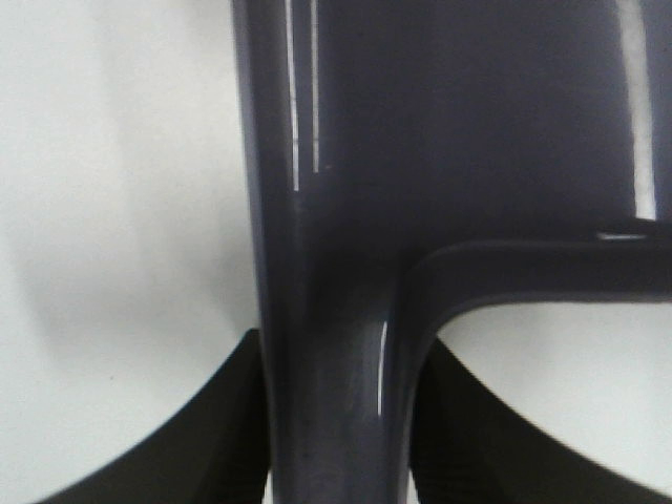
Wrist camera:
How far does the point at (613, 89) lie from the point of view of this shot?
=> 10.1 cm.
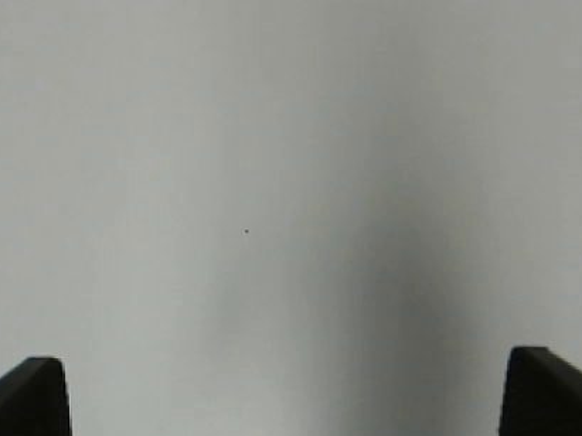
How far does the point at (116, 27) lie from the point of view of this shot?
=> 34.8 cm.
